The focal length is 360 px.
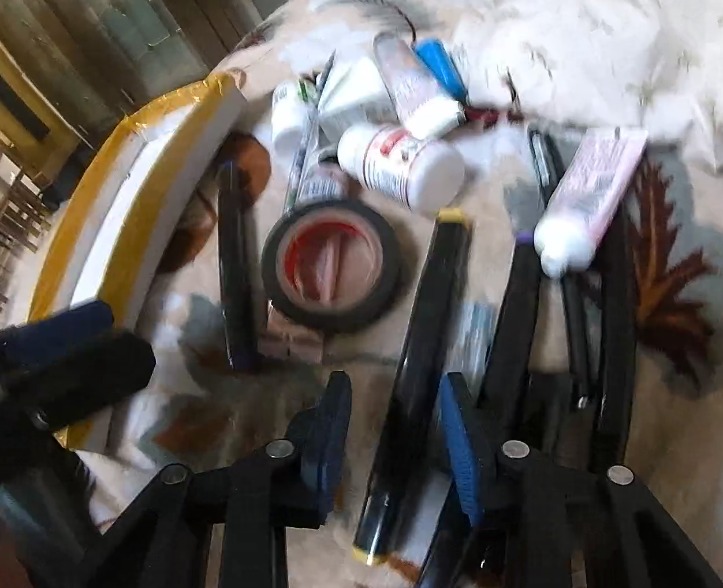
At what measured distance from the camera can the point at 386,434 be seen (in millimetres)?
121

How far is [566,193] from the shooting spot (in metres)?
0.125

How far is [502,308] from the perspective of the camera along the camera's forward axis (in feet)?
0.405

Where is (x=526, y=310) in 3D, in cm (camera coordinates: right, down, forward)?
(5.9, 0.6, 11.8)

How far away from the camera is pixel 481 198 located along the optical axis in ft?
0.515

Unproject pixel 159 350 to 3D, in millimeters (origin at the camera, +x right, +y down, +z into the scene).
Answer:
(-124, 33, 190)

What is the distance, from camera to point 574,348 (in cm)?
11.5

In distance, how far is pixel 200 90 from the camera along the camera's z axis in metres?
0.255

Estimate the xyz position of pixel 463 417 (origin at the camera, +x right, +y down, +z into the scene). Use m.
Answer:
(0.027, 0.034, 0.090)

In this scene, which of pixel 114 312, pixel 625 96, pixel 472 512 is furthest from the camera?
pixel 114 312

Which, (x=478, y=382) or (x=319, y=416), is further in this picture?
(x=478, y=382)

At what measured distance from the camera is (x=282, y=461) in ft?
0.249

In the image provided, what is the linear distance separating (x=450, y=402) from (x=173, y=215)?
20.9cm

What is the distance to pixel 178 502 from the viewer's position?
0.060 meters

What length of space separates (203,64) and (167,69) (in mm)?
234

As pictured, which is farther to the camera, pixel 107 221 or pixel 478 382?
pixel 107 221

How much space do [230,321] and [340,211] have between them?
7.6 centimetres

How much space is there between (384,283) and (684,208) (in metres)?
0.154

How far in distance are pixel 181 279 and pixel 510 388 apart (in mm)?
196

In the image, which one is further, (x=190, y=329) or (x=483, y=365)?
(x=190, y=329)

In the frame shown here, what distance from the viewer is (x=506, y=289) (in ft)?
0.420

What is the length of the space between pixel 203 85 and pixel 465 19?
8.82 inches

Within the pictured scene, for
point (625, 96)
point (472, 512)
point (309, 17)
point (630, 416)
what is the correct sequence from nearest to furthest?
point (472, 512), point (630, 416), point (625, 96), point (309, 17)
